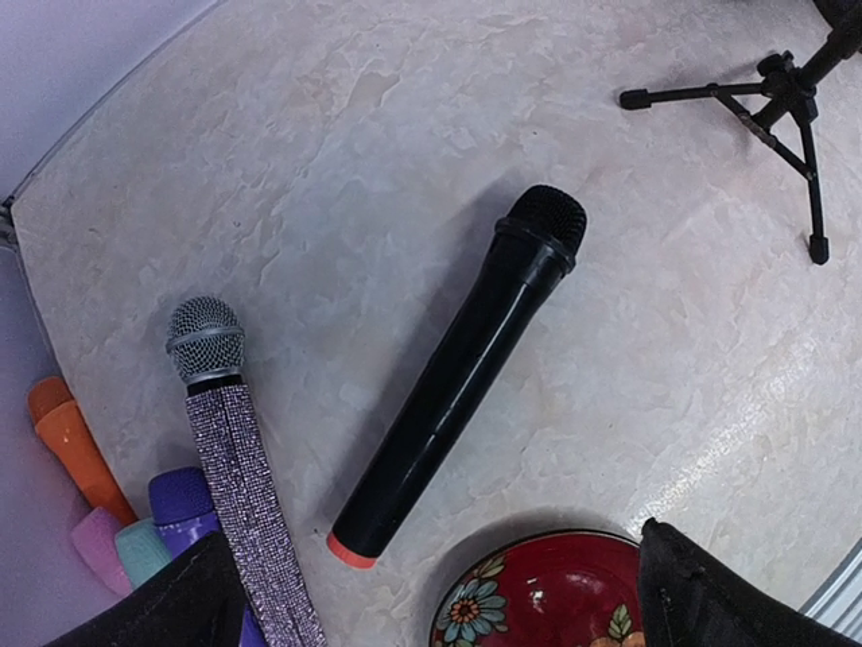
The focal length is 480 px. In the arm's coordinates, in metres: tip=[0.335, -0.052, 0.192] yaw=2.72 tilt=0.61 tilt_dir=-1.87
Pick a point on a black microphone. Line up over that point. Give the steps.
Black microphone: at (536, 241)
Going straight down, the gripper lands at: (462, 455)
Gap right in the image ≈ 0.042 m
Gap up in the image ≈ 0.113 m
Image right, in the arm's axes = (cos(yaw), sin(yaw)) = (cos(2.72), sin(2.72)) = (-0.912, 0.409)
Image up, in the arm's axes = (-sin(yaw), cos(yaw)) = (-0.409, -0.912)
Move = gap right × image right + gap up × image up = 0.042 × (-0.912, 0.409) + 0.113 × (-0.409, -0.912) = (-0.085, -0.086) m
Goal = tip + move = (0.335, -0.052) + (-0.085, -0.086) = (0.250, -0.138) m
Length of the move = √((-0.085)² + (-0.086)²) = 0.121 m
Lined up before the move (within 0.02 m)? 0.121 ≥ 0.02, so no
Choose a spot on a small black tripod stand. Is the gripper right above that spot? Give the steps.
Small black tripod stand: at (788, 86)
Going straight down, the gripper lands at: (462, 455)
Gap right in the image ≈ 0.219 m
Gap up in the image ≈ 0.212 m
Image right, in the arm's axes = (cos(yaw), sin(yaw)) = (cos(2.72), sin(2.72)) = (-0.912, 0.409)
Image up, in the arm's axes = (-sin(yaw), cos(yaw)) = (-0.409, -0.912)
Move = gap right × image right + gap up × image up = 0.219 × (-0.912, 0.409) + 0.212 × (-0.409, -0.912) = (-0.286, -0.104) m
Goal = tip + move = (0.335, -0.052) + (-0.286, -0.104) = (0.049, -0.156) m
Length of the move = √((-0.286)² + (-0.104)²) = 0.304 m
Lined up (within 0.02 m)? 0.304 ≥ 0.02, so no
